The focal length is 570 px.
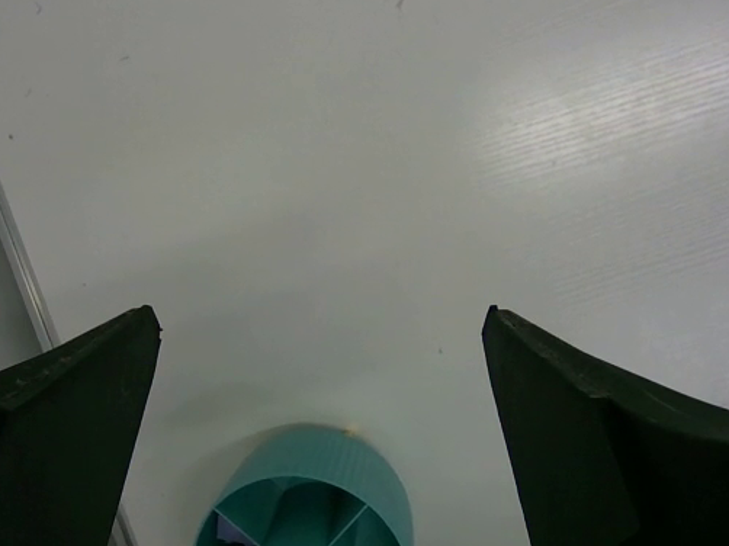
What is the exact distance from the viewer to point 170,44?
42.3 cm

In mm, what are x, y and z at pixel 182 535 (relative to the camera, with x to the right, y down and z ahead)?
(-156, 224, 487)

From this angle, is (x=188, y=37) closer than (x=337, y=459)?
No

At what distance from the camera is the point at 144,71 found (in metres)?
0.428

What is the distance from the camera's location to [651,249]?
41.0cm

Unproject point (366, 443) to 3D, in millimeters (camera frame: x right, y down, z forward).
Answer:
(1, 134, 453)

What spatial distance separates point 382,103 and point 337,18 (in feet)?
0.232

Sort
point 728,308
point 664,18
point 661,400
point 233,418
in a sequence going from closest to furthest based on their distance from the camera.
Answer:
point 661,400 < point 664,18 < point 728,308 < point 233,418

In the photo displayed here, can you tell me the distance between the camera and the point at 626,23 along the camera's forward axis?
1.275 feet

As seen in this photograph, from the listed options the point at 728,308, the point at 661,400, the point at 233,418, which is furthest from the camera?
the point at 233,418

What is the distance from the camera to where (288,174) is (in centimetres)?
42.9

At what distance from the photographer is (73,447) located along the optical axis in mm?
103

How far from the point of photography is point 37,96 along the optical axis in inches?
17.33

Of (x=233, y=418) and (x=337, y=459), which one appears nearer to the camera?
(x=337, y=459)

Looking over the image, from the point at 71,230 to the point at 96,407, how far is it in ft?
1.293

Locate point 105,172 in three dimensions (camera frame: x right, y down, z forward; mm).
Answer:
(-208, -81, 444)

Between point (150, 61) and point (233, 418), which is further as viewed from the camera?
point (233, 418)

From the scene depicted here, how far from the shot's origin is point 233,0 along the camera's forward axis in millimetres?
413

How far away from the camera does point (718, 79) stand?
38.8 cm

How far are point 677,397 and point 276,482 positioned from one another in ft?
1.299

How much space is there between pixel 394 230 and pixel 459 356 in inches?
4.25

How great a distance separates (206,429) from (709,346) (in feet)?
1.275

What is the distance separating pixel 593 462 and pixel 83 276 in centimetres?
45.8
